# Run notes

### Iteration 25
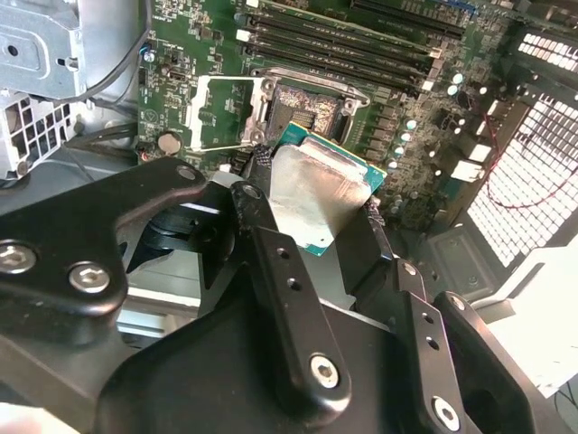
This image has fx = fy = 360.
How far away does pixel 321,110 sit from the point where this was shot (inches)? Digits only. 12.1
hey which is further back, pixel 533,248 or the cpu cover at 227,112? cpu cover at 227,112
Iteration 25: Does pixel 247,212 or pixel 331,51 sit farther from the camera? pixel 331,51

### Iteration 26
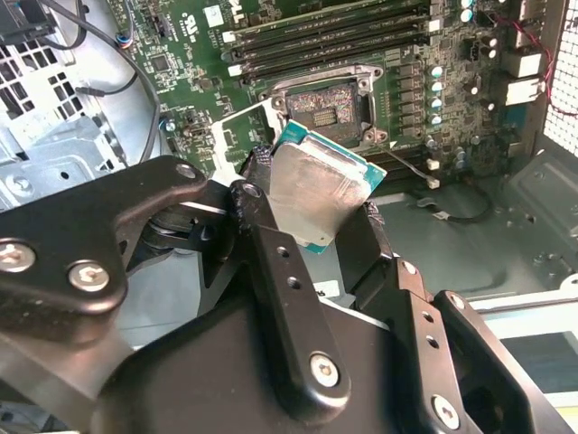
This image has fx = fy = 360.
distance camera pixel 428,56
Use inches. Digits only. 11.0
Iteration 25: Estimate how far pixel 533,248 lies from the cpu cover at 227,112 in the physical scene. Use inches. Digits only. 10.2

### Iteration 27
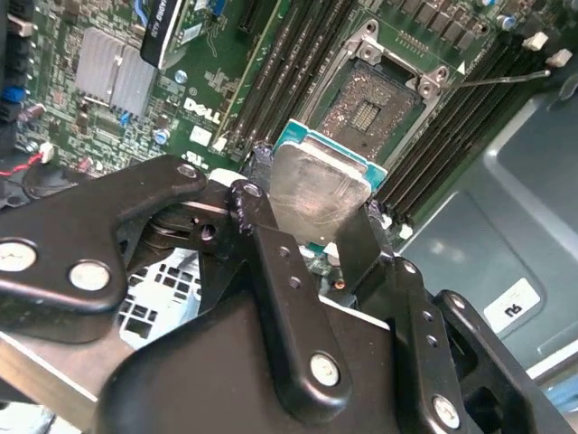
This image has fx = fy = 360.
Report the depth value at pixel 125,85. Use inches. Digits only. 9.0
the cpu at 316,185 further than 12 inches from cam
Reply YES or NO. NO
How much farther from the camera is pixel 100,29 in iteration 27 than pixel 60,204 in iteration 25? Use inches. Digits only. 5.7

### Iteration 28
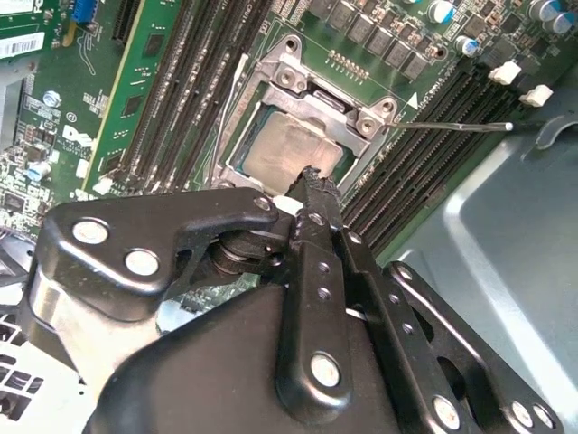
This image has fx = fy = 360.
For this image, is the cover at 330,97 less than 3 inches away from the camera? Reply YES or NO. NO
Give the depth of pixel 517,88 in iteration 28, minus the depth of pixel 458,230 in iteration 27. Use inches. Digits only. -3.8

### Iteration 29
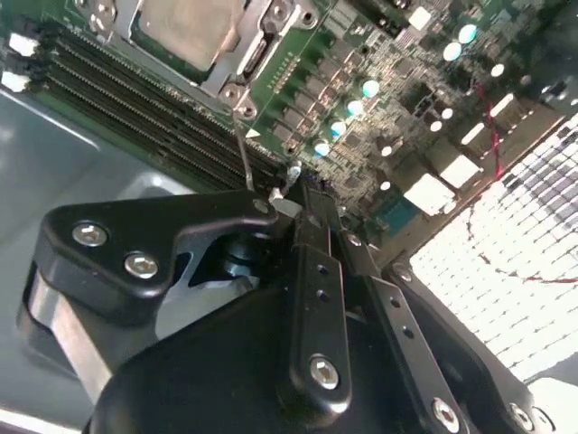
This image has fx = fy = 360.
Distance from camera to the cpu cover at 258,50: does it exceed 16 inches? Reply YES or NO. NO

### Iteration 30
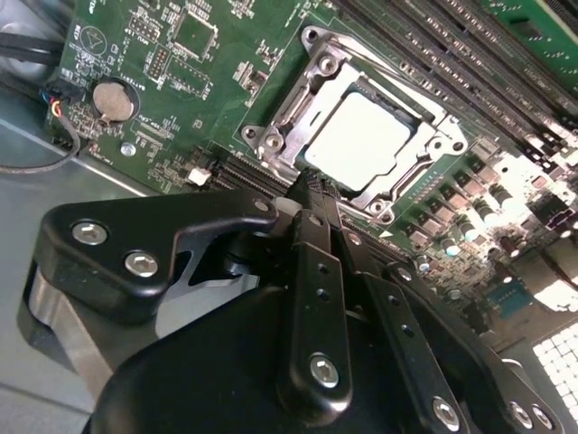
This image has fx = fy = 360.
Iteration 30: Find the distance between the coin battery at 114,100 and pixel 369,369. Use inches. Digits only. 6.7
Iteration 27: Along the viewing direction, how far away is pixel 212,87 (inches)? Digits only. 9.4
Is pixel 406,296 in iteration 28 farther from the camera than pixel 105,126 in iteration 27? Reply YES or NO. NO
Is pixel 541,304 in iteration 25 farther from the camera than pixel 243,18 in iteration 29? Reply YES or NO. YES
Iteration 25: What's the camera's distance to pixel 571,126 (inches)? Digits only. 9.2
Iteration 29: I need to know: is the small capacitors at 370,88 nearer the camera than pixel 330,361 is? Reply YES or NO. NO
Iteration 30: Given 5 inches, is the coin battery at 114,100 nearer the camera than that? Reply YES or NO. NO
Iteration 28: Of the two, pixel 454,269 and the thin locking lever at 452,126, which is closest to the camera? thin locking lever at 452,126
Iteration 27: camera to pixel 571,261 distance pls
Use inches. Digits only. 6.9
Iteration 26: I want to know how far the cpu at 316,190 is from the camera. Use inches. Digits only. 5.7
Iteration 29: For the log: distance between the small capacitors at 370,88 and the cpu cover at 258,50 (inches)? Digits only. 2.3
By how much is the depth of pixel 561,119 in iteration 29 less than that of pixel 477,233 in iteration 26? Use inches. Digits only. 5.1
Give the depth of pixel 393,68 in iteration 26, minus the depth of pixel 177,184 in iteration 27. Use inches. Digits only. 7.4
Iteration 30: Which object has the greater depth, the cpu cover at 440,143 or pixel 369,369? cpu cover at 440,143
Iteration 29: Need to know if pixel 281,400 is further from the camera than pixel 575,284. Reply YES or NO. NO
